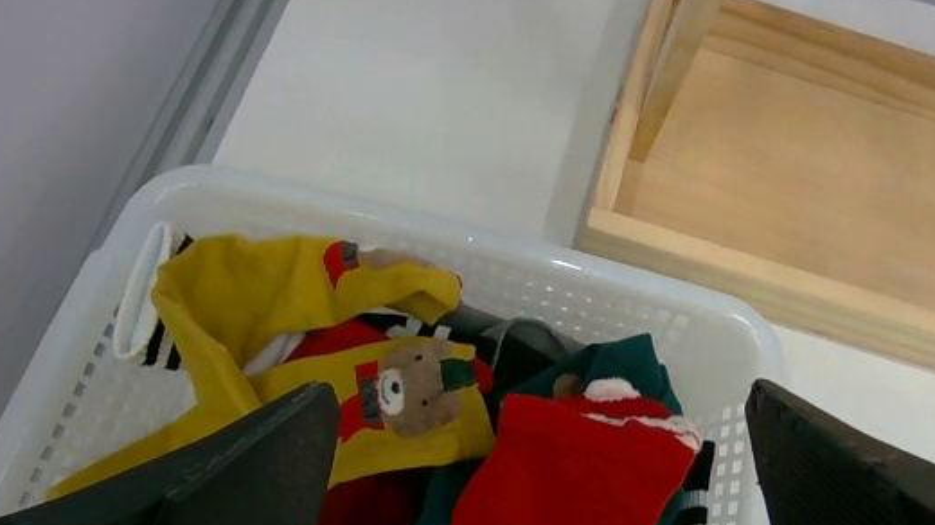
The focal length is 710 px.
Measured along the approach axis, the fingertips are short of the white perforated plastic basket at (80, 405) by 95 mm.
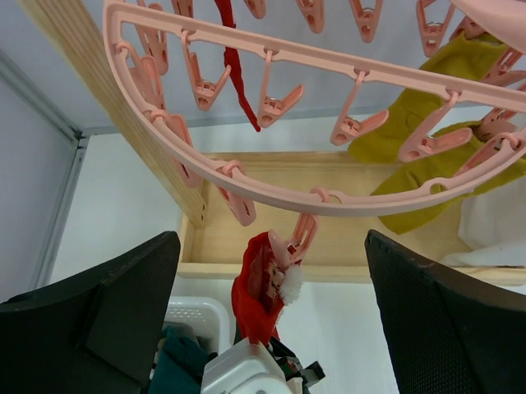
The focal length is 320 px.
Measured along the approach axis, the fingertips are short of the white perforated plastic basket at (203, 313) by 92 mm.
